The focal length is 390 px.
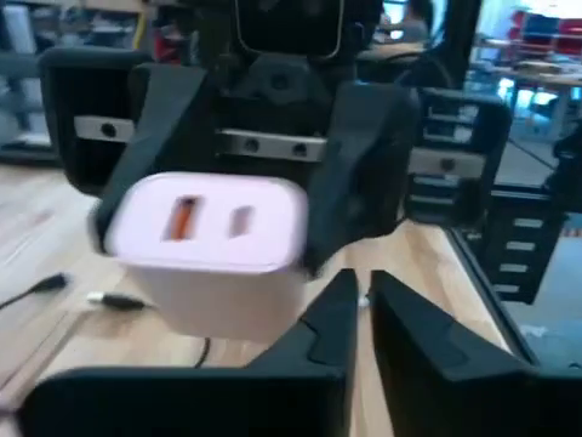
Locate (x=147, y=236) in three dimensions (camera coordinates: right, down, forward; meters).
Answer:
(-0.033, 0.004, 0.094)

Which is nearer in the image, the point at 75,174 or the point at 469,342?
the point at 469,342

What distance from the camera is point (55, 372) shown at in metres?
0.29

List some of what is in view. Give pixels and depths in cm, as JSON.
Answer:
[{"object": "white USB charger block", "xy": [207, 248], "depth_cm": 9.0}]

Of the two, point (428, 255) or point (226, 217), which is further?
point (428, 255)

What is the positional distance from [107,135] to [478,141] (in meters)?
0.16

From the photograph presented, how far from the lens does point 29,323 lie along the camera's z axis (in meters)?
0.34

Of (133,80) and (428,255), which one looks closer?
(133,80)

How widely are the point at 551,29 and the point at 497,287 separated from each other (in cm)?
423.7

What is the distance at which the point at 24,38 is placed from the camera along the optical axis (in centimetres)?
247.2

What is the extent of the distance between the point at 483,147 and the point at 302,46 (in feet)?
0.29

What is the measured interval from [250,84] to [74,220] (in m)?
0.41

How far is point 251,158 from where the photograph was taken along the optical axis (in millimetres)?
176

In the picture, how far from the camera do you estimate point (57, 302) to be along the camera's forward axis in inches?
14.21

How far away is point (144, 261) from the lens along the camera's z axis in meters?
0.09

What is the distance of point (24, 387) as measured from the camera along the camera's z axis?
0.925ft

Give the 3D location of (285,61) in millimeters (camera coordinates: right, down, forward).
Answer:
(-2, -65, 164)

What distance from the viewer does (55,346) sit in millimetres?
314
